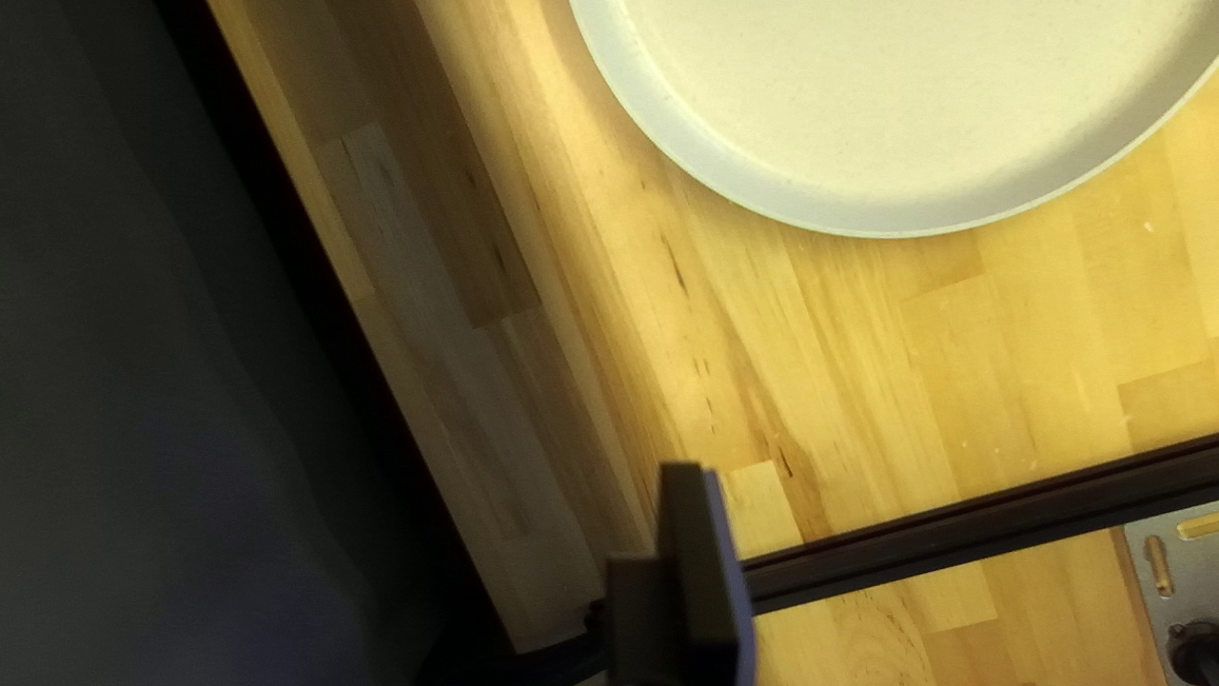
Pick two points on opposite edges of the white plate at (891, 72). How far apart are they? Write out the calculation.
Actual span: about 21.4 cm
Opposite edges: (605, 76), (1205, 76)
Span in pixels = 1205 - 605 = 600 px
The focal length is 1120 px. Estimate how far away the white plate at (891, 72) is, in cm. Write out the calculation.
Distance = focal length * actual span / span in pixels = 1120 * 21.4 / 600 = 39.9 cm
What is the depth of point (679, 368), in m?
0.483
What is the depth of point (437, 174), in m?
0.471
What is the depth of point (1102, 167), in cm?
40.8
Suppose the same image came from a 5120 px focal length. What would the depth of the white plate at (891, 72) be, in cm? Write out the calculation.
Distance = focal length * actual span / span in pixels = 5120 * 21.4 / 600 = 182.6 cm
